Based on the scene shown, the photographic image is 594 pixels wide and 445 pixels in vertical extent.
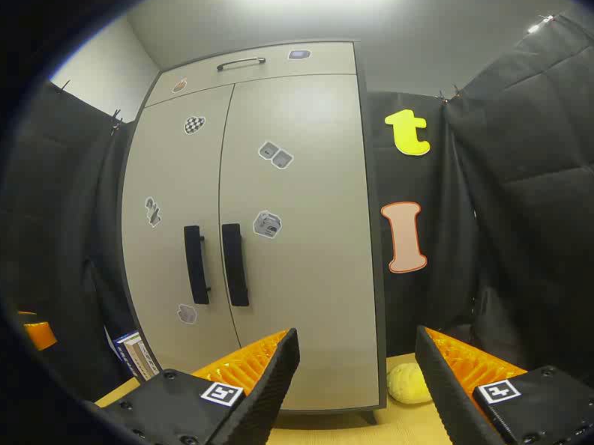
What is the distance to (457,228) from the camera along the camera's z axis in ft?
2.446

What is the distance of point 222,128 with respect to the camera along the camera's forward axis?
1.420 ft

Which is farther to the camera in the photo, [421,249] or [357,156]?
[421,249]

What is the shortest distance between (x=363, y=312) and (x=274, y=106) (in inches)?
18.15

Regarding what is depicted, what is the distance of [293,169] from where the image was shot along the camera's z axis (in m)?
0.405

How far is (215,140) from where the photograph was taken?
433 millimetres

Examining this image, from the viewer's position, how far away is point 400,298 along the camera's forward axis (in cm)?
95.5

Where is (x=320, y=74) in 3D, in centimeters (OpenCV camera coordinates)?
(2.7, -35.2, 41.9)

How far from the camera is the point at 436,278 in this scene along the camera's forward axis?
0.911 metres

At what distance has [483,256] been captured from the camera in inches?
23.37

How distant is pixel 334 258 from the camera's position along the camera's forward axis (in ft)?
1.270

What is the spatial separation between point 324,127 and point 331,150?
53 millimetres

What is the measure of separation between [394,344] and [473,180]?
0.894 meters

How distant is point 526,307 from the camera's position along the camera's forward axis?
367 mm

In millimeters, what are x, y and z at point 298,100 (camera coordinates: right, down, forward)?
(-12, -268, 416)

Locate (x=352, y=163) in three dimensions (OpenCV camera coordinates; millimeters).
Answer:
(92, -115, 392)

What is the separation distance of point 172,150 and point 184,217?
17.0 cm

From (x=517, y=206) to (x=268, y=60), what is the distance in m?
0.740

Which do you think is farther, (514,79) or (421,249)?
(421,249)

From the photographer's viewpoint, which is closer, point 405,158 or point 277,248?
point 277,248

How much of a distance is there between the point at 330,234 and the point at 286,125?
0.239 meters
